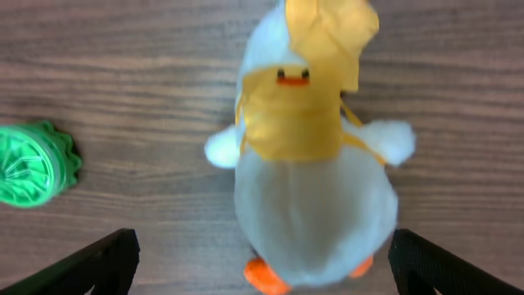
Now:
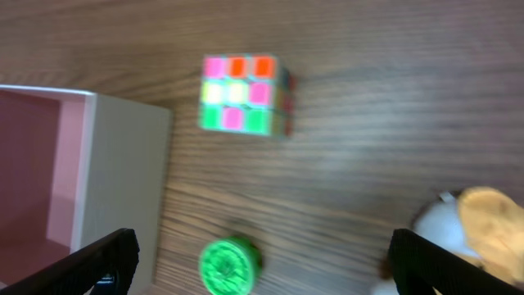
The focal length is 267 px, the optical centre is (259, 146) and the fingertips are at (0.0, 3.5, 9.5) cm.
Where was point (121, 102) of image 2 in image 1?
out of view
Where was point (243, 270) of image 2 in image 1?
[37, 160]
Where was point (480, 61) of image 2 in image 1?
out of view
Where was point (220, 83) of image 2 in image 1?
out of view
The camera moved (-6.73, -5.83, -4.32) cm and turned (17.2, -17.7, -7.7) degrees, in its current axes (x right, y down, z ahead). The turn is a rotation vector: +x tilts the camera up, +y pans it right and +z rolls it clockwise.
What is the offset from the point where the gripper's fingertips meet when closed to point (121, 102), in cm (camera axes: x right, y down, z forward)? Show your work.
Same point in image 1: out of view, so can't triangulate
Depth by eye ≈ 22.4 cm
Right of the camera ≈ -11.7 cm
Down from the camera ≈ -3.8 cm
From the fingertips = (right, down, depth) - fingertips = (-11.7, -3.8, 22.4) - (0.0, 3.5, 9.5) = (-11.7, -7.3, 12.9) cm
Between the fingers? no
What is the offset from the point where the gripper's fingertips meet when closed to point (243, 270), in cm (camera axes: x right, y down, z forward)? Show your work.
Same point in image 1: (37, 160)
Lens distortion: small
Corrected for the turn = (37, 160) rotated by (-17.2, 17.7, 7.7) degrees = (140, 213)
Parallax in x = 140 - 243 = -103 px
Pixels from centre = 140 - 259 = -119 px
Depth = (focal length * move right - pixels from centre * move ahead) / parallax = (267 * (-6.73) - (-119) * (-4.32)) / (-103) = (-1796.91 - 514.08) / (-103) = -2310.99 / (-103) = 22.4 cm
Right of the camera = (x - centre x) * depth / focal length = (243 - 259) * 22.4 / 267 = -1.3 cm
Down from the camera = (y - centre y) * depth / focal length = (270 - 146) * 22.4 / 267 = 10.4 cm
From the fingertips = (right, down, depth) - fingertips = (-1.3, 10.4, 22.4) - (0.0, 3.5, 9.5) = (-1.3, 6.9, 12.9) cm
Between the fingers? no
